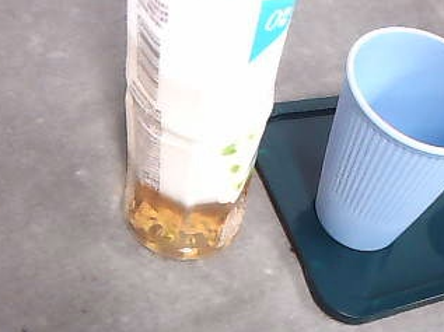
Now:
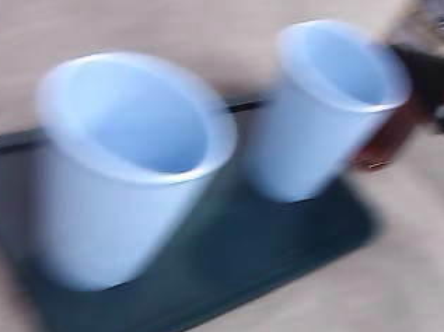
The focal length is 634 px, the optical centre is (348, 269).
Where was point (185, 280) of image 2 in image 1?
[439, 253]
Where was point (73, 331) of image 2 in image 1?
[338, 287]
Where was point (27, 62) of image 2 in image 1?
[314, 36]
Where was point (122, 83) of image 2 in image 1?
[414, 52]
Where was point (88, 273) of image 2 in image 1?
[356, 235]
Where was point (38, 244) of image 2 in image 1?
[314, 203]
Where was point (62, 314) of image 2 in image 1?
[329, 270]
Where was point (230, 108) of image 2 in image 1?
out of view
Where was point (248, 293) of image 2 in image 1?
out of view
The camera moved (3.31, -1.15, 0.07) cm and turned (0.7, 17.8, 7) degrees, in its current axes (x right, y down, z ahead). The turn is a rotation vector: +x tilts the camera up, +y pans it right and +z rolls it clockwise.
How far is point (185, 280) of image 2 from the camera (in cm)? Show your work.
Match in image 1: (439, 253)
Lens distortion: small
Without the rotation = (439, 253) rotated by (-0.7, -17.8, -7) degrees = (239, 262)
Shift in x = 239 - 185 = 54 px
Pixels from centre = 239 - 348 = -109 px
Depth = (focal length · move right - pixels from centre · move ahead) / shift = (634 · 3.31 - (-109) · 0.07) / 54 = (2098.54 - (-7.63)) / 54 = 2106.17 / 54 = 39.0 cm
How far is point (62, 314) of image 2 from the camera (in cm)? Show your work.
Match in image 1: (329, 270)
Lens distortion: small
Without the rotation = (329, 270) rotated by (-0.7, -17.8, -7) degrees = (125, 293)
Shift in x = 125 - 62 = 63 px
Pixels from centre = 125 - 348 = -223 px
Depth = (focal length · move right - pixels from centre · move ahead) / shift = (634 · 3.31 - (-223) · 0.07) / 63 = (2098.54 - (-15.61)) / 63 = 2114.15 / 63 = 33.6 cm
